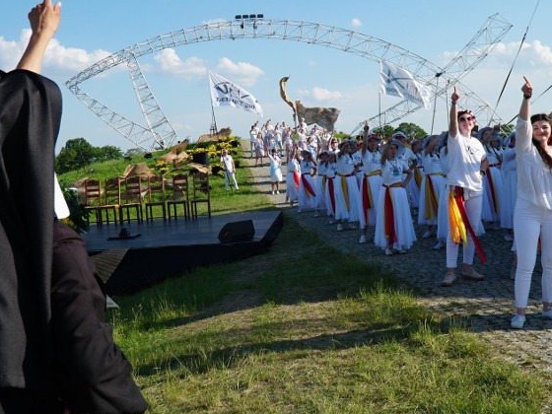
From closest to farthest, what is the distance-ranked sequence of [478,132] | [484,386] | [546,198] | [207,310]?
[484,386]
[546,198]
[207,310]
[478,132]

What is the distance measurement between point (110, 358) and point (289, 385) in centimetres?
342

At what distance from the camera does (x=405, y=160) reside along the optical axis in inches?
532

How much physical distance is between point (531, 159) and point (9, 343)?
5.23m

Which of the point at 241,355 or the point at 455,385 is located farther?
the point at 241,355

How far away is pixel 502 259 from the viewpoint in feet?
32.5

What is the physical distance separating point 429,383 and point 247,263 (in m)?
7.15

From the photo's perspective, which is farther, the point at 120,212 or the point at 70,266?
the point at 120,212

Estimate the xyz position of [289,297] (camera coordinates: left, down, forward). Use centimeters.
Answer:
(-16, 111, 836)

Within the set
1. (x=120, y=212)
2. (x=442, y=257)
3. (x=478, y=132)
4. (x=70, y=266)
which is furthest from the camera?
(x=120, y=212)

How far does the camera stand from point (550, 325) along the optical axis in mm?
6021

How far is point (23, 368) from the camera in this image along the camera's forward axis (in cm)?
174

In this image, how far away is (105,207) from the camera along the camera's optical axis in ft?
58.3

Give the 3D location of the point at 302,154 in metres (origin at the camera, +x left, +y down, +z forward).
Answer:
(-0.81, -1.64, 21.17)

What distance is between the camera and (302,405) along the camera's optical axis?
4.64 m

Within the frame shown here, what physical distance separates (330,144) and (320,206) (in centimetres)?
206

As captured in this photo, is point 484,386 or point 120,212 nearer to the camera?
point 484,386

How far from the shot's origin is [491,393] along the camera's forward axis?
14.5 feet

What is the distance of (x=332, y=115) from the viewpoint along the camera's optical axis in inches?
2370

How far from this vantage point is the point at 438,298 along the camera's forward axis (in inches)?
294

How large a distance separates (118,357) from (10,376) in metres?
0.28

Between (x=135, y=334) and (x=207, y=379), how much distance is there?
7.21 ft

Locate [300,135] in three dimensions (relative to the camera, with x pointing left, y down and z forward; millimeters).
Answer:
(-1458, -4330, 41135)
